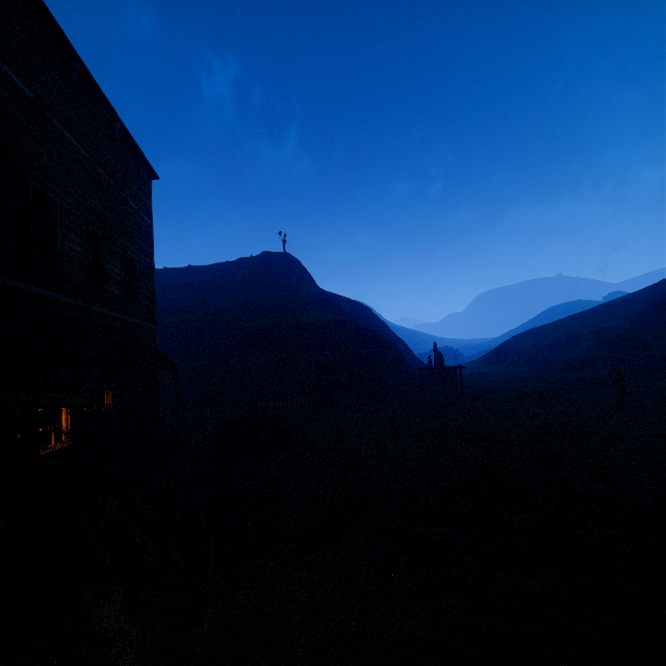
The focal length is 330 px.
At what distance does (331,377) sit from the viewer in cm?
2312

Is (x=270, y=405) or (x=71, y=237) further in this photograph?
(x=270, y=405)

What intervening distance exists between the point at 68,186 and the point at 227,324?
24.3m

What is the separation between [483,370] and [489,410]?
32442 mm

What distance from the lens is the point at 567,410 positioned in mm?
15109

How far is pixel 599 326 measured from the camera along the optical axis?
129 feet

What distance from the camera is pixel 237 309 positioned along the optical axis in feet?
121

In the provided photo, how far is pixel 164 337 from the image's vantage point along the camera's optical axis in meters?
31.0

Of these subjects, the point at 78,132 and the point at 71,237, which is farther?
the point at 78,132

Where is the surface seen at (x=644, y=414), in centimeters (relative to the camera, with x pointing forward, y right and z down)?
(1301, 1217, 319)

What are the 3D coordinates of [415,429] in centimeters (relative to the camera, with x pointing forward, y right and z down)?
(1381, 343, 399)

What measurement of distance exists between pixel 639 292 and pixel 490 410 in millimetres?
45658

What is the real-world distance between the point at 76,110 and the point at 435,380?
20.9m

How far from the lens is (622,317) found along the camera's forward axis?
3788cm

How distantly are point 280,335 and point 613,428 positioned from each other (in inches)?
881

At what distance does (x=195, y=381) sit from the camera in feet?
74.0

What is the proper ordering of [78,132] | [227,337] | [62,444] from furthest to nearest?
[227,337], [78,132], [62,444]

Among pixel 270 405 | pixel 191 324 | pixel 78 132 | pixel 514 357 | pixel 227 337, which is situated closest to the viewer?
pixel 78 132

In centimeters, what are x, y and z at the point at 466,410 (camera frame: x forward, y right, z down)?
(1744, 700, 406)

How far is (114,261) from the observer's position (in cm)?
979

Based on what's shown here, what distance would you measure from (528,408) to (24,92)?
20.5 meters

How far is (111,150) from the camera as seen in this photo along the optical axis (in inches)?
397

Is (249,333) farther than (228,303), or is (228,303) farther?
(228,303)
